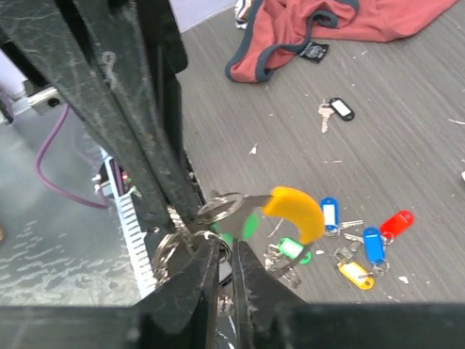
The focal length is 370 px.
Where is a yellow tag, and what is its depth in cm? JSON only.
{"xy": [351, 270], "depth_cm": 46.6}
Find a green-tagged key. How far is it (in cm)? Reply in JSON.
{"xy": [290, 248], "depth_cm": 49.6}
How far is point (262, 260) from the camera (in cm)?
50.6
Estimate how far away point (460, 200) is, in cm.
47.0
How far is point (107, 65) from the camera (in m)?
0.124
